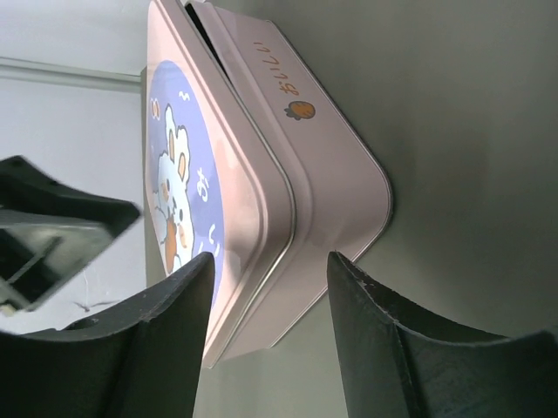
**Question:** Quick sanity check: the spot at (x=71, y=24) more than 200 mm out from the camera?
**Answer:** Yes.

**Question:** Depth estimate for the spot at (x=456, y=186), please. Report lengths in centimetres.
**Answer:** Around 12.6 cm.

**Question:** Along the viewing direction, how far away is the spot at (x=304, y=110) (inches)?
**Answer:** Around 6.5 in.

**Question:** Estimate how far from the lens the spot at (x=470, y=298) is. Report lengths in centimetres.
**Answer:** Around 12.4 cm.

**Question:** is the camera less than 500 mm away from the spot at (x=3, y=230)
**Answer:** Yes.

